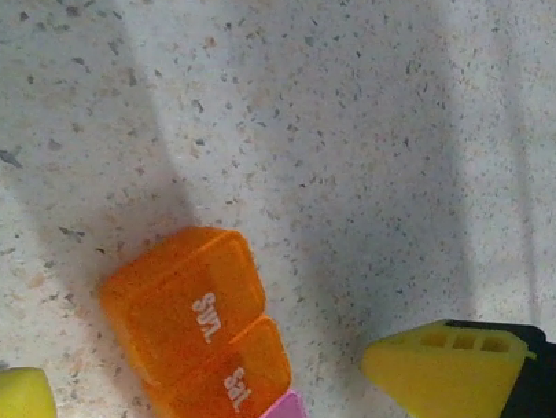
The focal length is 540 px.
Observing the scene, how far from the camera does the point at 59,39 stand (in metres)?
0.131

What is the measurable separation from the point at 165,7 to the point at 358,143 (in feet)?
0.310

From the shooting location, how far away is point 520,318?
1.141 feet

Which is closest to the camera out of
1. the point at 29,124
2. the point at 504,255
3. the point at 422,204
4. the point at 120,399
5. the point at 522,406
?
the point at 29,124

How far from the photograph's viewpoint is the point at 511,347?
193 millimetres

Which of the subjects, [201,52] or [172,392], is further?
[201,52]

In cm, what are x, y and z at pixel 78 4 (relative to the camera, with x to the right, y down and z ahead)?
(-4.9, -5.0, 13.3)

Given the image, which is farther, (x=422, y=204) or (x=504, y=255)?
(x=504, y=255)

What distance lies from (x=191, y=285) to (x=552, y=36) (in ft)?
1.019

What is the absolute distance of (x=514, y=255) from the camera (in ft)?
1.075

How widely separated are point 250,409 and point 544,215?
28.3cm

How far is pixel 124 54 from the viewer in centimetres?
14.3

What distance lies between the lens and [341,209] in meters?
0.209

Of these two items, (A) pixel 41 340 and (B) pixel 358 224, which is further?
(B) pixel 358 224

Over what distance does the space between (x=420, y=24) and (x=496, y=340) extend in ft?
0.451

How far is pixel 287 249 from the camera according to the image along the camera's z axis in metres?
0.191

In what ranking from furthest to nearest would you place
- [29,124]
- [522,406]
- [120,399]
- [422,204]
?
[422,204]
[522,406]
[120,399]
[29,124]

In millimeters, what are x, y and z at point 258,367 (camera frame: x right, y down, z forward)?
(-5, 46, 156)

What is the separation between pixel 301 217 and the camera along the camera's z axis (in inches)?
7.66

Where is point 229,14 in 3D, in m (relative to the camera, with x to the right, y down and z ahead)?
(-0.015, -0.059, 0.164)

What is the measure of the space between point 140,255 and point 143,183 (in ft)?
0.065

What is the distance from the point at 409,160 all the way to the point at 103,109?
14.3cm

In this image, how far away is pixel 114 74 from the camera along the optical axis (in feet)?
0.464
